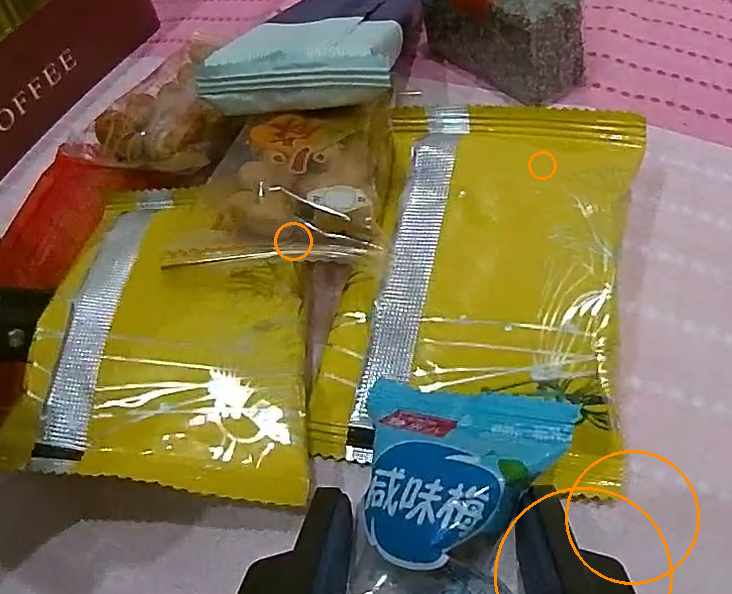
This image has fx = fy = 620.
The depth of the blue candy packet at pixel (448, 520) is 99 millimeters.
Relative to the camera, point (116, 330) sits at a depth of 142 millimeters.
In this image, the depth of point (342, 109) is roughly 168 millimeters.
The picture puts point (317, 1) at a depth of 225 millimeters.
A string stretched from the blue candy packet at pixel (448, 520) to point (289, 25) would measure 164 millimeters.
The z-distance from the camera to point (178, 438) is 128 millimeters.
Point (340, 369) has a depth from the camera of 144 millimeters.
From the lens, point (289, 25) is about 193 millimeters away.
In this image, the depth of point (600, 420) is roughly 122 millimeters.
